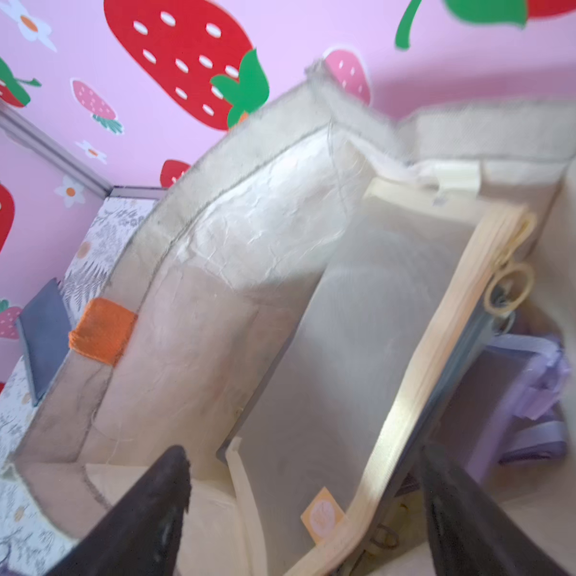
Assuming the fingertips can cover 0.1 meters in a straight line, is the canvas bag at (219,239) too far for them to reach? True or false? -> True.
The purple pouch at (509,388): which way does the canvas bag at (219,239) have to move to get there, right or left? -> Right.
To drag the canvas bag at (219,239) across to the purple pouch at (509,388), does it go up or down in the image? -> Down.
